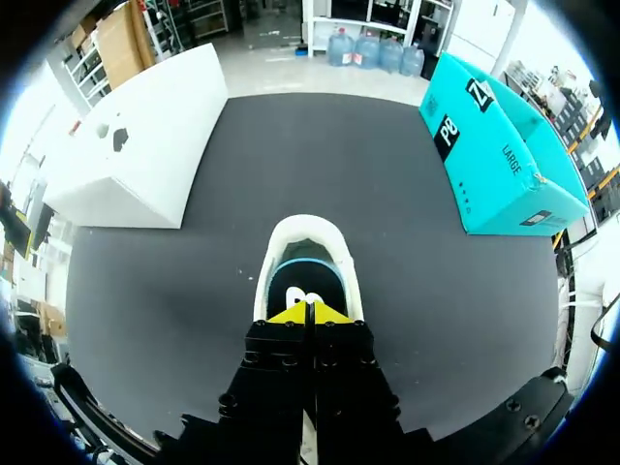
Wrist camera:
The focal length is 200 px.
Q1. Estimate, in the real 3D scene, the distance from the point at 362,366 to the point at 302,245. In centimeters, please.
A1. Approx. 8.7 cm

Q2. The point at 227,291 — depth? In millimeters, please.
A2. Approx. 216 mm

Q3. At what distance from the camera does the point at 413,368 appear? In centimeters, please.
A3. Approx. 17.9 cm

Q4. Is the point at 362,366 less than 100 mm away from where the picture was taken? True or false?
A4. True

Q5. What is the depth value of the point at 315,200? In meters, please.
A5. Approx. 0.258 m

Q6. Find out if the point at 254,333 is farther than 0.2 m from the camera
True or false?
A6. False

